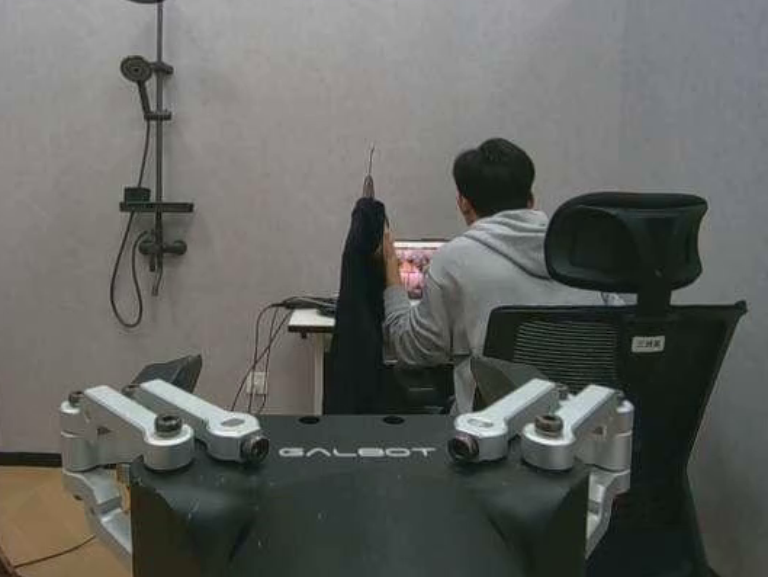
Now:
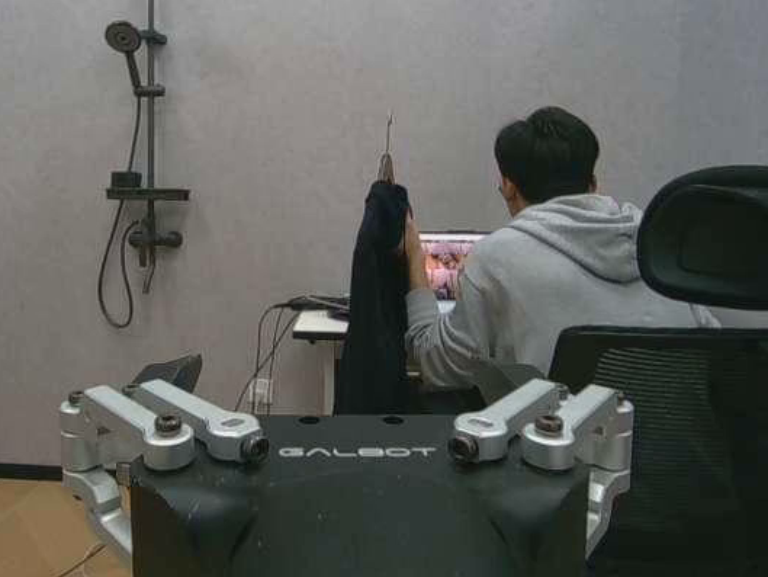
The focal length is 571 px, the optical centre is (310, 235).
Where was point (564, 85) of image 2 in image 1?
[522, 111]
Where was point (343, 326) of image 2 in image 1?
[331, 321]
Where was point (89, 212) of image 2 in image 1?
[102, 223]
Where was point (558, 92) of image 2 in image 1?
[517, 117]
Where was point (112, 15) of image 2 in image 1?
[125, 48]
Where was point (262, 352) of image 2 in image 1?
[259, 347]
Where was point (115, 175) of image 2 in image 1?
[127, 190]
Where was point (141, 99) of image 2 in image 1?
[150, 123]
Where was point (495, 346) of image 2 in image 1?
[453, 330]
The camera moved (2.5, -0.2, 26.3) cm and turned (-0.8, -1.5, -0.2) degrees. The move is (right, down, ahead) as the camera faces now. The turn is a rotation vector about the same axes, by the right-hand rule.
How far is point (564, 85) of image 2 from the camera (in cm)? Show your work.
In image 1: (522, 111)
Lens distortion: small
Without the rotation = (522, 111) rotated by (0.8, 1.5, 0.2) degrees = (540, 102)
Parallax in x = 540 - 564 = -24 px
Pixels from centre = 540 - 310 = 230 px
Depth = (focal length × move right - pixels from centre × move ahead) / parallax = (571 × 2.5 - 230 × 26.3) / (-24) = (1427.5 - 6049) / (-24) = -4621.5 / (-24) = 192.6 cm
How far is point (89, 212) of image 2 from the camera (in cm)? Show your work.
In image 1: (102, 223)
Lens distortion: small
Without the rotation = (102, 223) rotated by (0.8, 1.5, 0.2) degrees = (119, 214)
Parallax in x = 119 - 89 = 30 px
Pixels from centre = 119 - 310 = -191 px
Depth = (focal length × move right - pixels from centre × move ahead) / parallax = (571 × 2.5 - (-191) × 26.3) / 30 = (1427.5 - (-5023.3)) / 30 = 6450.8 / 30 = 215.0 cm
